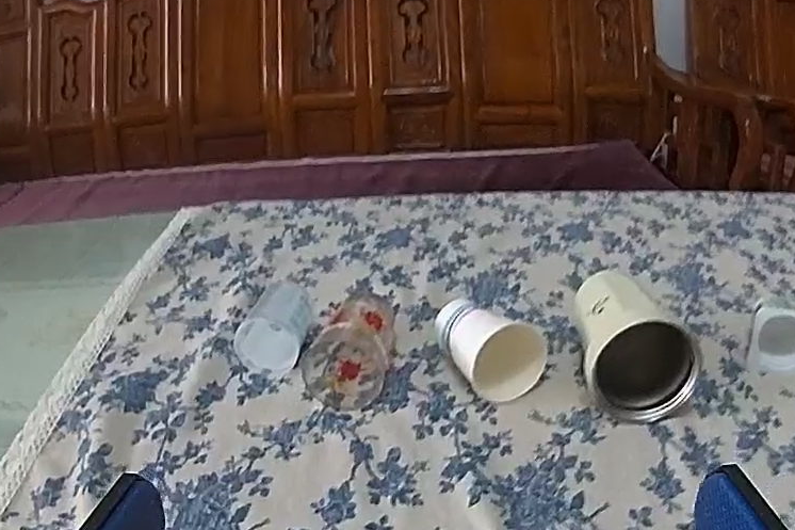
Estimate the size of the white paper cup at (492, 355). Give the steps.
Real span ≈ 9.4 cm
Edge pixels: (437, 333), (541, 375)
Span in pixels = √((541 - 437)² + (375 - 333)²) = 112 px
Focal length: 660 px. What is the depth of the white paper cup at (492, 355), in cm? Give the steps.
Depth = focal length × real span / span in pixels = 660 × 9.4 / 112 = 55.4 cm
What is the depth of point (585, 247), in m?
0.79
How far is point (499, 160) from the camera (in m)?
1.43
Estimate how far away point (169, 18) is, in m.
1.48
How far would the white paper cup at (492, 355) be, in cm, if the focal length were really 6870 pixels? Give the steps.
Depth = focal length × real span / span in pixels = 6870 × 9.4 / 112 = 576.6 cm
